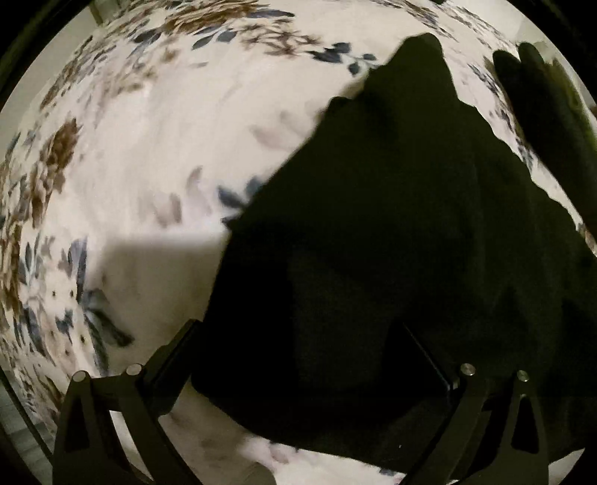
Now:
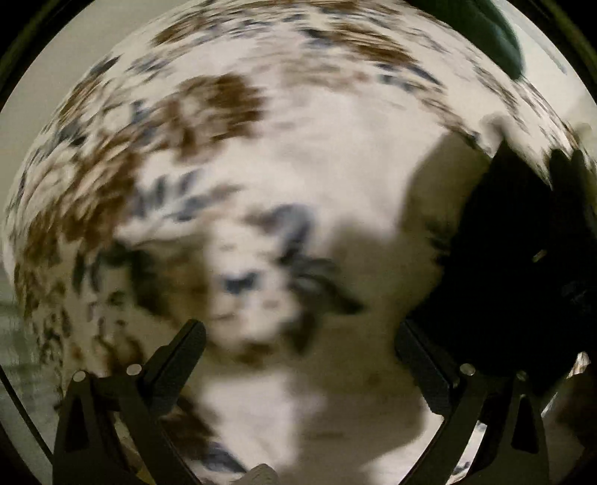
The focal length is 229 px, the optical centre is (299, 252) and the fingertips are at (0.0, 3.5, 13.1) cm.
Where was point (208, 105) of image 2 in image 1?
[46, 165]
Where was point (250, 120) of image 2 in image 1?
[65, 166]
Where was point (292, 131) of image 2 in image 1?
[85, 161]
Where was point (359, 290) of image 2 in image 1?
[125, 318]
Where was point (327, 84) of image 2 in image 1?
[128, 87]
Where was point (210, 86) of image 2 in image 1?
[51, 144]
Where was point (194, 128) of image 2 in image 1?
[40, 191]
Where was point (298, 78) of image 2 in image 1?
[107, 96]
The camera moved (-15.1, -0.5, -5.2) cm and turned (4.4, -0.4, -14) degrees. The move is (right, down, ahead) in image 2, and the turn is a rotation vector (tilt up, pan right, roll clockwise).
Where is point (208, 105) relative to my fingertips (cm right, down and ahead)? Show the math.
In image 1: (46, 165)
Lens distortion: too large to triangulate
Depth ≈ 17.4 cm
Right of the camera ≈ -8.8 cm
Down from the camera ≈ -14.2 cm
Offset = (right, down, depth) - fingertips = (-8.8, -14.2, 17.4) - (0.0, 3.5, 13.1) = (-8.8, -17.7, 4.3) cm
If I closed now, would that point be between the fingertips? no
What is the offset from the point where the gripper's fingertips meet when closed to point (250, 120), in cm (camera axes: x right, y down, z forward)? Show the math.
In image 1: (65, 166)
Lens distortion: too large to triangulate
Depth ≈ 17.5 cm
Right of the camera ≈ -4.4 cm
Down from the camera ≈ -11.7 cm
Offset = (right, down, depth) - fingertips = (-4.4, -11.7, 17.5) - (0.0, 3.5, 13.1) = (-4.4, -15.2, 4.4) cm
If I closed now, would that point be between the fingertips? no
